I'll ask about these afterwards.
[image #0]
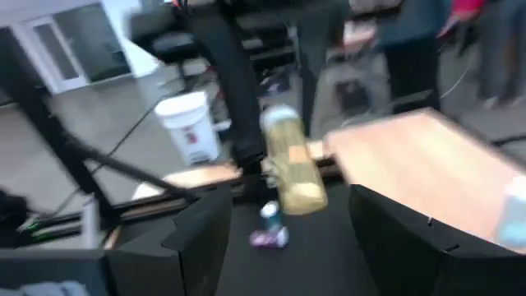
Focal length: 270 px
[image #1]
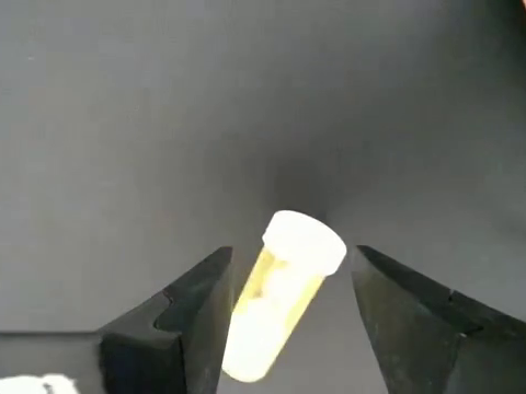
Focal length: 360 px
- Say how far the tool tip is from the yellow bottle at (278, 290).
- 1.4 centimeters
